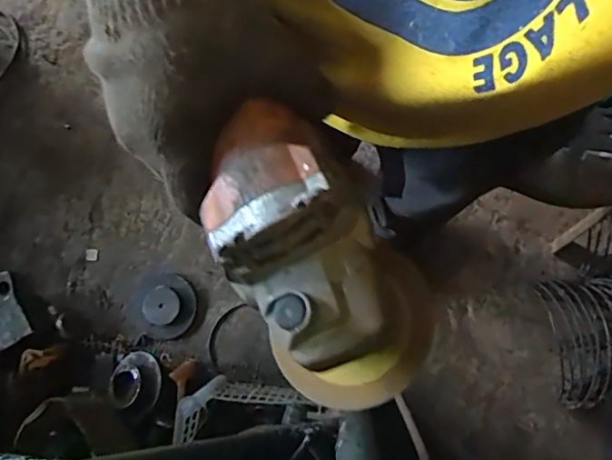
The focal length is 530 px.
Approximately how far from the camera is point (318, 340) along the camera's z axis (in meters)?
0.236

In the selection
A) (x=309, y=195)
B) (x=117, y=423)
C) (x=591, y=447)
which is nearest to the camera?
(x=309, y=195)

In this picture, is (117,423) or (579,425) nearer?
(117,423)

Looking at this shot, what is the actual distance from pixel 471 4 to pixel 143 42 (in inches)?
5.50

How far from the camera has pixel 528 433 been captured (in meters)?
1.128

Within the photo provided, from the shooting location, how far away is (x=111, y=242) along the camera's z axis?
1222 millimetres

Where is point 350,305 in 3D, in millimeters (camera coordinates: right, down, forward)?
(20, 34, 236)

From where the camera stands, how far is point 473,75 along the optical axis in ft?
0.692

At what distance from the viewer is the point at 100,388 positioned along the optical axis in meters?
1.091

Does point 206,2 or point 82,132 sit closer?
point 206,2

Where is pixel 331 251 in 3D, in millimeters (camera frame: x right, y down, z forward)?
(12, 10, 239)

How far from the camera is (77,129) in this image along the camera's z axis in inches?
48.74

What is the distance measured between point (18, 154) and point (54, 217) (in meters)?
0.168

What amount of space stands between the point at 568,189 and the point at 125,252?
0.924m

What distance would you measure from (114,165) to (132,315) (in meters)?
0.351

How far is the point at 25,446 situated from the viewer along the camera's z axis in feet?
3.187

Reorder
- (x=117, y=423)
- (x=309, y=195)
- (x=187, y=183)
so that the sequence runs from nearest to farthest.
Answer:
(x=309, y=195), (x=187, y=183), (x=117, y=423)

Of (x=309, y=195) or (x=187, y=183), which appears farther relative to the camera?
(x=187, y=183)

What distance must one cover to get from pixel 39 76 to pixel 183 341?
2.388 ft

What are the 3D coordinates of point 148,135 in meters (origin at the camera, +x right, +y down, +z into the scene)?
(-0.073, -0.044, 0.246)

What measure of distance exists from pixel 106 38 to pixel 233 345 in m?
0.996

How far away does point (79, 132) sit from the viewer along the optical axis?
48.70 inches

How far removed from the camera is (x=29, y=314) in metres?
1.132
